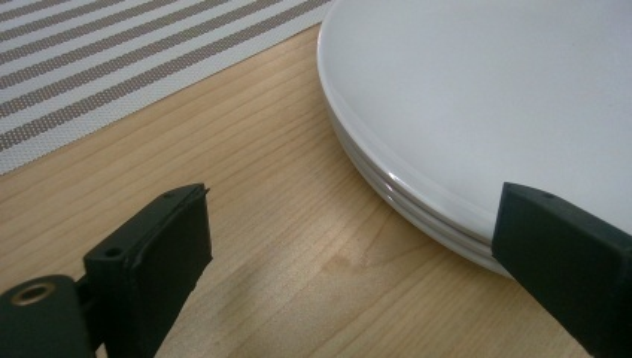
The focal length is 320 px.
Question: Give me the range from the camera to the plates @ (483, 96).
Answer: 168 millimeters

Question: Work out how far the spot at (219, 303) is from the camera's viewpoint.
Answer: 117 millimeters

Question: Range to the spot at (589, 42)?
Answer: 188 millimeters

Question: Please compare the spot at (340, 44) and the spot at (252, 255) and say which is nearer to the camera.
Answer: the spot at (252, 255)

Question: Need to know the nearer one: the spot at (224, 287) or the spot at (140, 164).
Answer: the spot at (224, 287)

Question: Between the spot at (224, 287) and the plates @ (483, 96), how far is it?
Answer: 155 millimeters

